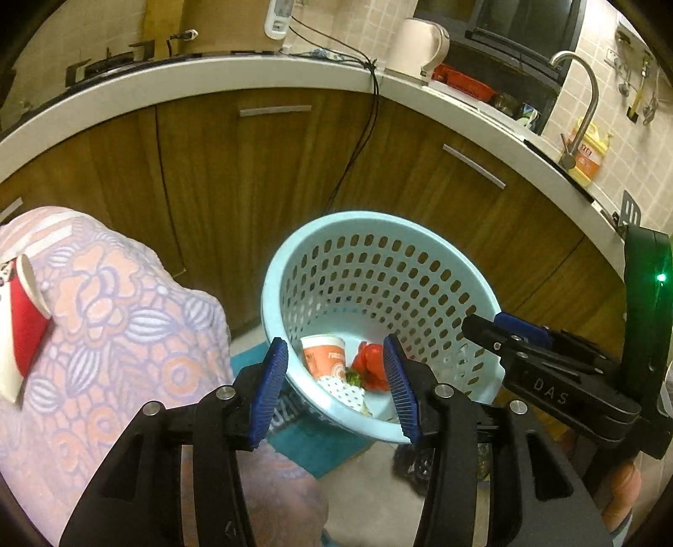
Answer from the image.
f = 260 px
Point (211, 127) has a depth from the camera of 0.311m.
Comparing point (363, 308) with point (222, 419), the object at greater depth is point (363, 308).
Point (307, 346) sits 0.407m from the camera.
The picture puts point (196, 188) at a depth of 0.371m.
In this image, the depth of point (291, 217) is roughly 0.609m.
